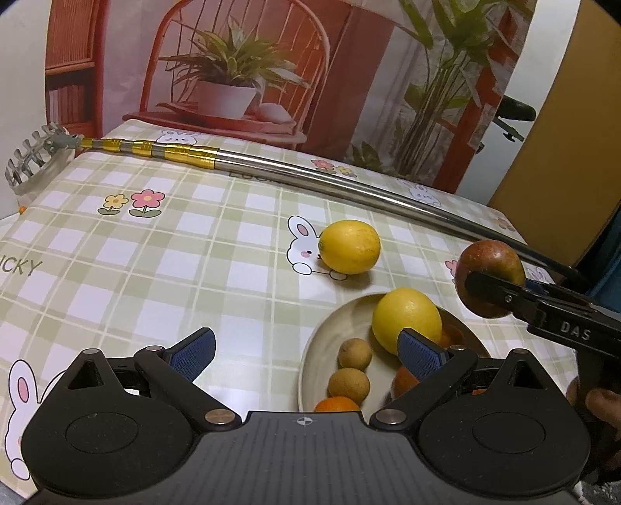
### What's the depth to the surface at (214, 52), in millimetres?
498 mm

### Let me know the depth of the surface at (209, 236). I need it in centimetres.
28.6 cm

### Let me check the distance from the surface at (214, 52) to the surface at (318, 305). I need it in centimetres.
59.7 cm

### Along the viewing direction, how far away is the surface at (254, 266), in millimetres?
276 mm

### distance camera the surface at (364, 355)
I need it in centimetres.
20.2 cm

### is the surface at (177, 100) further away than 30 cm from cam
yes

